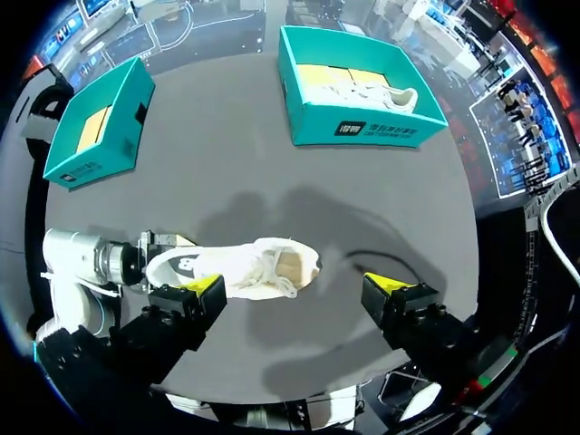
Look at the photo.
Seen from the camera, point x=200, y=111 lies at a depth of 39.3 cm.
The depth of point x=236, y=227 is 35.9 cm.
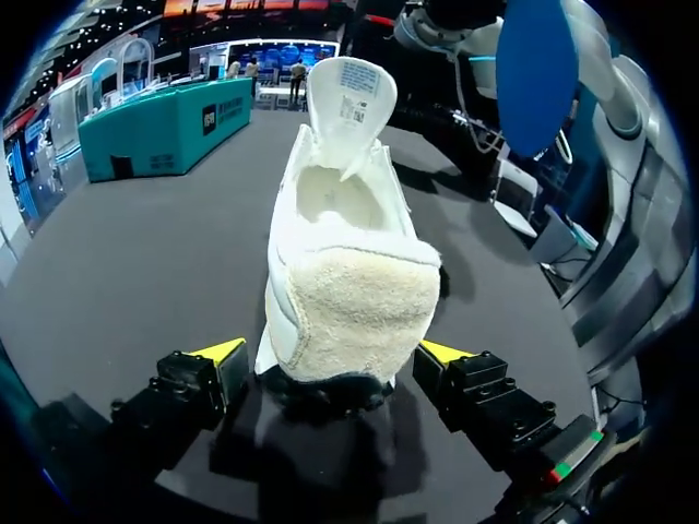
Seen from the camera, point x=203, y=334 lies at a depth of 14.2 cm.
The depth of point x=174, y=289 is 15.9 cm.
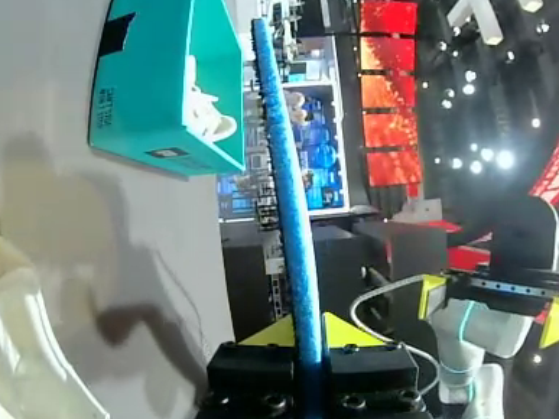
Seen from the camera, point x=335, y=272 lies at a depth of 246.9 cm.
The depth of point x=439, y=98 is 579.9 cm.
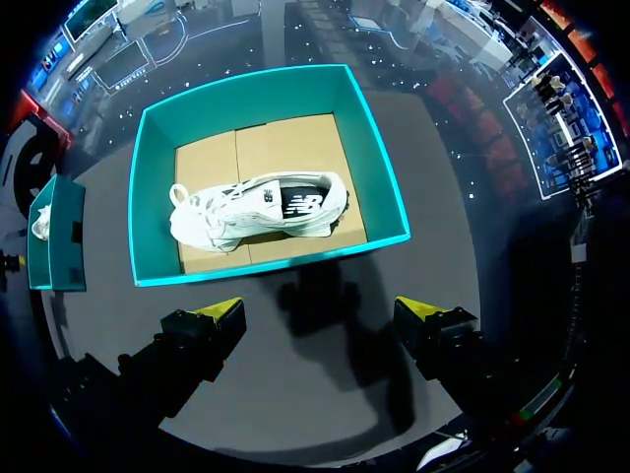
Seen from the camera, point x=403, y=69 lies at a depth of 48.6 cm.
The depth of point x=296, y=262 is 22.0 cm.
